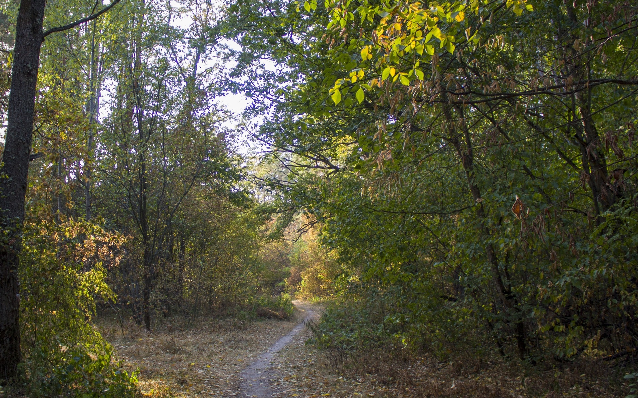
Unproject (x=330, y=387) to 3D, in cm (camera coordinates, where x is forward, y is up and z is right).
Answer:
(913, -354, 20)

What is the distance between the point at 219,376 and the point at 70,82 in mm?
9770

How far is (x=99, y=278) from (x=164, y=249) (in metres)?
9.75

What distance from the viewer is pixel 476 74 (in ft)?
24.5

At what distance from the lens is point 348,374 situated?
979 centimetres

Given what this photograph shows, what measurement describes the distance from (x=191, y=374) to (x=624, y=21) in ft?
29.7

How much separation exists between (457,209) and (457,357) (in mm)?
2901

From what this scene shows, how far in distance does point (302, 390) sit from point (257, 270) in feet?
49.1

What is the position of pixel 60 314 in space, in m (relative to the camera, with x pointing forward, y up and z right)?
(6.86, -1.71, -3.83)

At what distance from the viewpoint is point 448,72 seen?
13.8ft

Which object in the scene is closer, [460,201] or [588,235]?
[588,235]

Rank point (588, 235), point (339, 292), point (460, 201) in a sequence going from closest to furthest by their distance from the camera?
point (588, 235)
point (460, 201)
point (339, 292)

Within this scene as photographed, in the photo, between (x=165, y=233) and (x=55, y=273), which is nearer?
(x=55, y=273)

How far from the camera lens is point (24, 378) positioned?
5645mm

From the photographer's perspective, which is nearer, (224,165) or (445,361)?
(445,361)

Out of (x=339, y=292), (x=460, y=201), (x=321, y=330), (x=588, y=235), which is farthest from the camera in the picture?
(x=339, y=292)

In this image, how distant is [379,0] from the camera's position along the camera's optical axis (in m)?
5.43

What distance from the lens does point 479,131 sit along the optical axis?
8387mm

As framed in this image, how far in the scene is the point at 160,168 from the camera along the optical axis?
53.1 feet

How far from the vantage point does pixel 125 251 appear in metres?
15.5

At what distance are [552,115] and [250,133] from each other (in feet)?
38.3

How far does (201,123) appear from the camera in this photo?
16532 mm

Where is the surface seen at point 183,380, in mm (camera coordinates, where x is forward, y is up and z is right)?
(8827, -3388, -2535)
